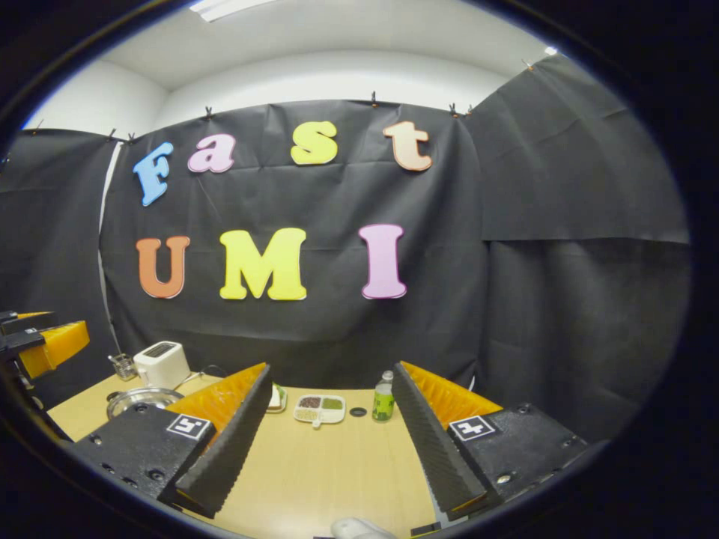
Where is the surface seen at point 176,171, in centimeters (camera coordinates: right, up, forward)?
(-81.5, 52.7, 77.9)

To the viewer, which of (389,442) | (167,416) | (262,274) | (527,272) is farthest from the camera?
(262,274)

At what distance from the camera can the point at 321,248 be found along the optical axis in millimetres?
906

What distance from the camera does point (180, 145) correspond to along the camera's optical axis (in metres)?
0.78

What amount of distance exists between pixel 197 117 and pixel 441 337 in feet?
5.55

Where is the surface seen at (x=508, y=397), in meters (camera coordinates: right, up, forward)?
(0.571, -0.517, 0.644)

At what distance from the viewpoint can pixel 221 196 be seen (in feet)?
2.84

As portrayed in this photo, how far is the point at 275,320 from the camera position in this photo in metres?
0.88

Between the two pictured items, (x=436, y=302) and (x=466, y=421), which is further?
(x=436, y=302)

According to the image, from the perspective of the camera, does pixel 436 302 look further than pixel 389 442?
Yes

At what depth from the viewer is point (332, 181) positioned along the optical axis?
90.6cm

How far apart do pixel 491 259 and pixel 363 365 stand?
27.99 inches

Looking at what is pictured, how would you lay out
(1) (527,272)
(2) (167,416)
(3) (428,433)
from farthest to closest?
(1) (527,272) > (3) (428,433) > (2) (167,416)

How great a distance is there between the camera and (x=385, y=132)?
35.12 inches

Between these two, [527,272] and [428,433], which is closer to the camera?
[428,433]

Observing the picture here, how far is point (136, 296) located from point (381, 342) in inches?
43.99

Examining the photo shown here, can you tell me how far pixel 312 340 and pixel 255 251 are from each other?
460 mm

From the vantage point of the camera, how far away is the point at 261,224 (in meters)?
0.90

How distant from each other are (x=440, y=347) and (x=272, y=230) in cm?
87.4

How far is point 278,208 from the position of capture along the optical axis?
0.90 m

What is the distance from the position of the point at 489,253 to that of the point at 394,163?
567 mm

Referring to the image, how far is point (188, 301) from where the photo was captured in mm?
800

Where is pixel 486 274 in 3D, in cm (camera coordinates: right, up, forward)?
(52.7, -1.9, 90.3)
